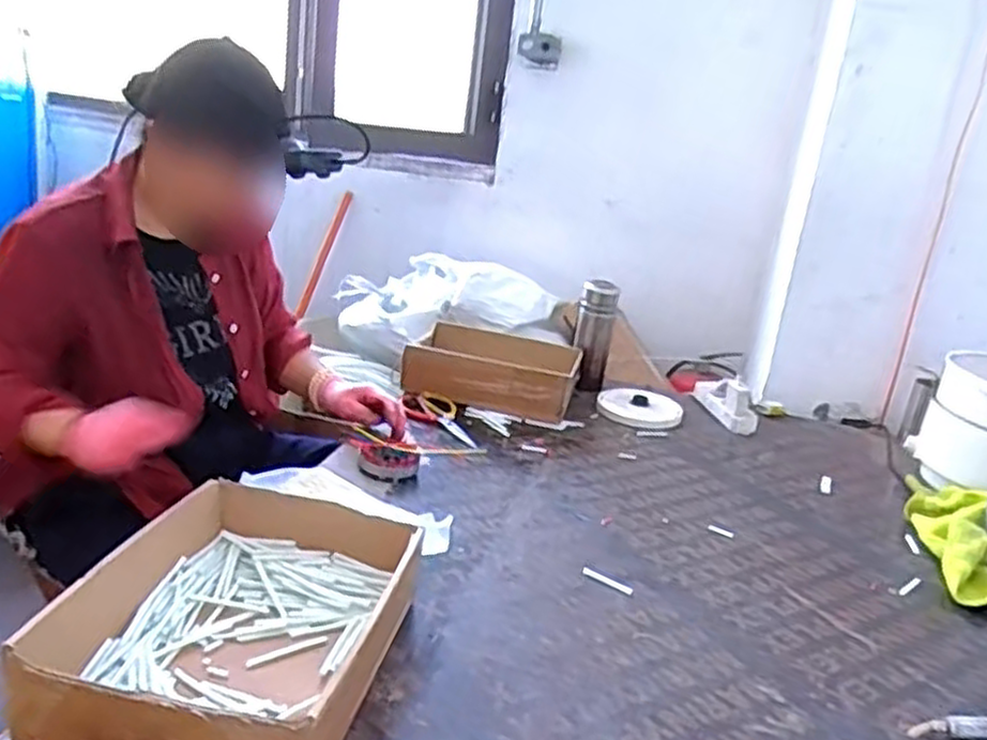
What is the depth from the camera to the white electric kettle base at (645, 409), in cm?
155.0
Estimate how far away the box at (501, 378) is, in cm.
150.8
